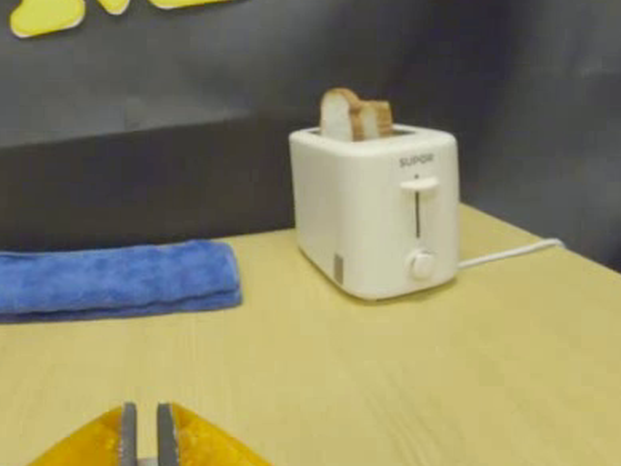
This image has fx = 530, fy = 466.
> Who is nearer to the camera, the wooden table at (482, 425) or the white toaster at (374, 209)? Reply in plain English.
From the camera's viewpoint, the closer of the wooden table at (482, 425) and the white toaster at (374, 209) is the wooden table.
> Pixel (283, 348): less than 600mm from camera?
yep
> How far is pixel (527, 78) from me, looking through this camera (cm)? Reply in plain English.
The distance from the camera to pixel (527, 78) is 73.0cm.
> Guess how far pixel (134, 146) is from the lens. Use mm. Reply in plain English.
Measured from the camera, pixel (134, 146) is 715mm away.
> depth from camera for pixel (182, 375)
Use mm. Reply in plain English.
The z-distance from the camera to pixel (182, 375) is 397mm.
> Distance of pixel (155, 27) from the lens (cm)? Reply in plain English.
From the lens, pixel (155, 27) is about 67.5cm away.
